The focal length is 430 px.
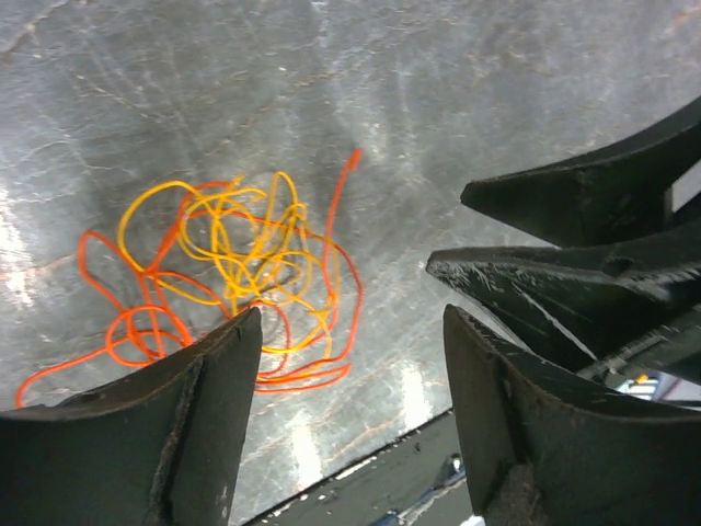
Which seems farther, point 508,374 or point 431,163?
point 431,163

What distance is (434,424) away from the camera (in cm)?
32.9

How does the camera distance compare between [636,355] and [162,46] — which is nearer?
[636,355]

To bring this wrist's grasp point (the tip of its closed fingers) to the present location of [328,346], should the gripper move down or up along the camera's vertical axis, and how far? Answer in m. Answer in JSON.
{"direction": "down", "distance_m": 0.032}

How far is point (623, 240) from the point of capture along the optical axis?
0.676ft

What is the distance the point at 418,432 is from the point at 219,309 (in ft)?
0.604

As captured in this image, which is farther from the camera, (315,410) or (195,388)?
(315,410)

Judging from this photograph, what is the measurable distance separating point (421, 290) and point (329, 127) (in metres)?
0.126

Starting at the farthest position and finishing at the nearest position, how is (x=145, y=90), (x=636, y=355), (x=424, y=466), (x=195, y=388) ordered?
(x=424, y=466) → (x=145, y=90) → (x=636, y=355) → (x=195, y=388)

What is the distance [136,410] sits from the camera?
6.7 centimetres

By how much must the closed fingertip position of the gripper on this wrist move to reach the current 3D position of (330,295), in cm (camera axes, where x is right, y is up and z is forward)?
(-1.4, 0.1, 11.0)

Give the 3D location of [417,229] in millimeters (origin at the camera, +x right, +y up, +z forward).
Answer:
(40, 23, 284)

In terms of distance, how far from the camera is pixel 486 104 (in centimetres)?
29.4

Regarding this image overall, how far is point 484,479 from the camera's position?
0.339 ft

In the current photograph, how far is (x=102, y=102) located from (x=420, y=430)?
286 mm

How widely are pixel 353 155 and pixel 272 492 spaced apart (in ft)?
0.696

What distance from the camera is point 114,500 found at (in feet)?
0.204

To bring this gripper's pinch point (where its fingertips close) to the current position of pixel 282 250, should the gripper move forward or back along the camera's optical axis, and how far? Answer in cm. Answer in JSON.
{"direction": "forward", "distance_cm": 8.8}

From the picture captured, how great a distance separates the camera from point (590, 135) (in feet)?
1.183

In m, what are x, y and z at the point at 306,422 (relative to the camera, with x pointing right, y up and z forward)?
(-0.032, -0.099, 0.268)

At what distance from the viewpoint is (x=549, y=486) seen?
69mm

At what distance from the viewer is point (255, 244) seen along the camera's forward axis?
229 mm

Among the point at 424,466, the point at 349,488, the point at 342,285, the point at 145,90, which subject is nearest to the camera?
the point at 145,90

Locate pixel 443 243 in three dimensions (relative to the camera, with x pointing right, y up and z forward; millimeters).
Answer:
(59, 14, 298)

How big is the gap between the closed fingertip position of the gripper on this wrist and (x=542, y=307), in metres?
0.083

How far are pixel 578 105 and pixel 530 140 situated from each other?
2.50 inches
